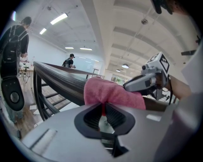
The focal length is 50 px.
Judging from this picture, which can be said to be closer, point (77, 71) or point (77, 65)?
point (77, 71)

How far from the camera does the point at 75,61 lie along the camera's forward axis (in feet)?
15.581

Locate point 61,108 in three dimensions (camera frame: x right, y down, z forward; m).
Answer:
(-0.749, 0.537, 0.637)

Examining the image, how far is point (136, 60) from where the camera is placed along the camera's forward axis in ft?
13.177

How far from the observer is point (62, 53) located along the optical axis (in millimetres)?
4388

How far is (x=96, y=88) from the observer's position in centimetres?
11.7

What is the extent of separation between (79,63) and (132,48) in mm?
5024

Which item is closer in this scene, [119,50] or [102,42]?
[102,42]

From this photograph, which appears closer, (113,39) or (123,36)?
(123,36)

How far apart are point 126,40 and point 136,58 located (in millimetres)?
2241

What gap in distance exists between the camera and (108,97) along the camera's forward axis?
4.44 inches

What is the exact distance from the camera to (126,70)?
6.000 m

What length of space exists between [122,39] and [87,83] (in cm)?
367.0

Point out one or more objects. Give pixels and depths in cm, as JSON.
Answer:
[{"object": "pink cloth", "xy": [111, 93], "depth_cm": 11.5}]

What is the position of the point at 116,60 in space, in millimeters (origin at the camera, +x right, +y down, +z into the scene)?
(1637, -2203, 5395)

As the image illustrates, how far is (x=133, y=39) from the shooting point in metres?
2.108

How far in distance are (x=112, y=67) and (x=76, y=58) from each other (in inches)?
186.42

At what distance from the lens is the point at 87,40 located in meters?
3.382
